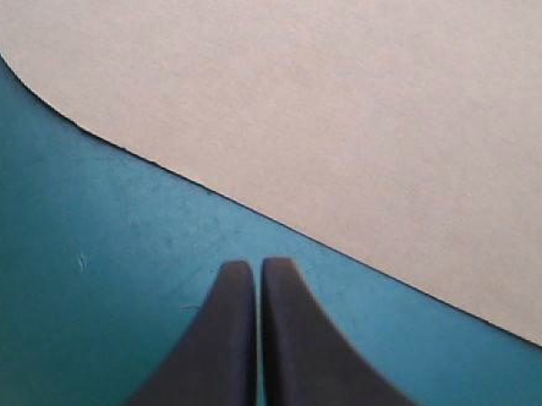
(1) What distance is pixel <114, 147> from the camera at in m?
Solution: 0.276 meters.
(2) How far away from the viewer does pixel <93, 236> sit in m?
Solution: 0.268 meters.
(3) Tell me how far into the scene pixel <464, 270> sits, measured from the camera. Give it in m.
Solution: 0.287 meters.
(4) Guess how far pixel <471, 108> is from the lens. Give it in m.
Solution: 0.303 meters.
